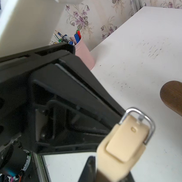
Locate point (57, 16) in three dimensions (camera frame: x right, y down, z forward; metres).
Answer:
(-0.024, -0.051, 0.105)

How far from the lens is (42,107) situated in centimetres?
9.6

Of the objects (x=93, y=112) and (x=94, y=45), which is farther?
(x=94, y=45)

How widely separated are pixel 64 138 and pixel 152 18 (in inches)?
26.10

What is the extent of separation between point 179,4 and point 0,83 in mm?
739

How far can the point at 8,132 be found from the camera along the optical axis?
0.331 feet

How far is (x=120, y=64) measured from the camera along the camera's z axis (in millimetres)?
521

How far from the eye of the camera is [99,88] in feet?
0.321

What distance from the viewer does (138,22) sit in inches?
25.13

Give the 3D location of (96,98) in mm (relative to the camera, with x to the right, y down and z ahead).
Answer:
(4, 4, 97)

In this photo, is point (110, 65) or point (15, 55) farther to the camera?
point (110, 65)

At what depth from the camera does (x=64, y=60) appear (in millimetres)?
99

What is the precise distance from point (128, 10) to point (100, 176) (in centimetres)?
83.2

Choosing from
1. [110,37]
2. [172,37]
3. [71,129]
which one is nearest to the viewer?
[71,129]

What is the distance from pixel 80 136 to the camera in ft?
0.379

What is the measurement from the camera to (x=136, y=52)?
1.710 feet

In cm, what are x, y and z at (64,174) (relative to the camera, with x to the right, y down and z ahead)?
(-6.1, 18.5, 37.1)

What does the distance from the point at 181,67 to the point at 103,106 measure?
0.395m

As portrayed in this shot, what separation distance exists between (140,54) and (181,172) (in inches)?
13.92

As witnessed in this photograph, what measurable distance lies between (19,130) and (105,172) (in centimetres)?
6.6

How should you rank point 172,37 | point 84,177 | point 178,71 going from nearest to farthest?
point 84,177 < point 178,71 < point 172,37

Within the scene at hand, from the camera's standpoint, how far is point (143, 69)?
0.453 m

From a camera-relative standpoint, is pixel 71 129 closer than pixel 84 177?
No
